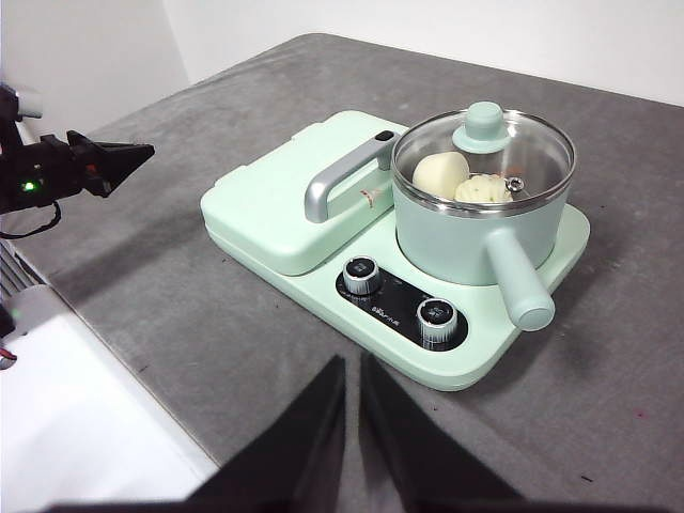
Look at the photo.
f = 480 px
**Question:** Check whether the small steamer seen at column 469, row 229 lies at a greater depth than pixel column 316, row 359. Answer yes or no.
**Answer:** no

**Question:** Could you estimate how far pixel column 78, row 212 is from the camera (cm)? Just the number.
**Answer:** 68.9

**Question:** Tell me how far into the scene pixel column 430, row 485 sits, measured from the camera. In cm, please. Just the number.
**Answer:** 6.9

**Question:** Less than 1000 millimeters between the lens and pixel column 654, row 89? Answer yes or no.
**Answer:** yes

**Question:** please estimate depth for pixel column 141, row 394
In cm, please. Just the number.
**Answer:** 45.4

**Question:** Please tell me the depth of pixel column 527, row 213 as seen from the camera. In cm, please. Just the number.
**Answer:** 38.4

